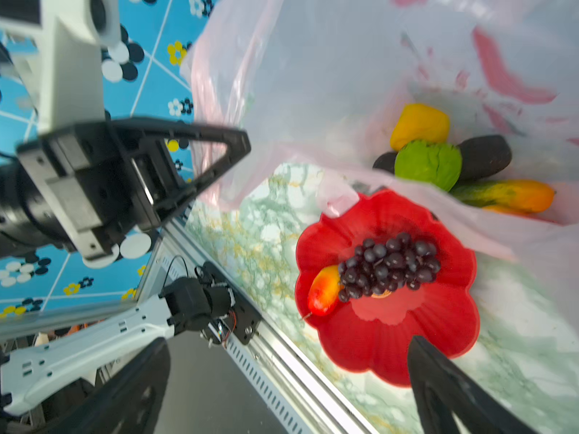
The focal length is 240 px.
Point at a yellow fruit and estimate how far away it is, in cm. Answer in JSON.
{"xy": [419, 125], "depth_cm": 32.1}
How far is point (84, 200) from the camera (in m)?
0.133
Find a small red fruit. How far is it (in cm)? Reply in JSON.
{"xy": [324, 290], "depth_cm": 37.9}
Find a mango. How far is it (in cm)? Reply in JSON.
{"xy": [517, 195], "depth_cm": 27.5}
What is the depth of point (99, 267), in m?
0.620
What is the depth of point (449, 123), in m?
0.328
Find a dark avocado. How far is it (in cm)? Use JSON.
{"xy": [484, 155], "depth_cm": 28.9}
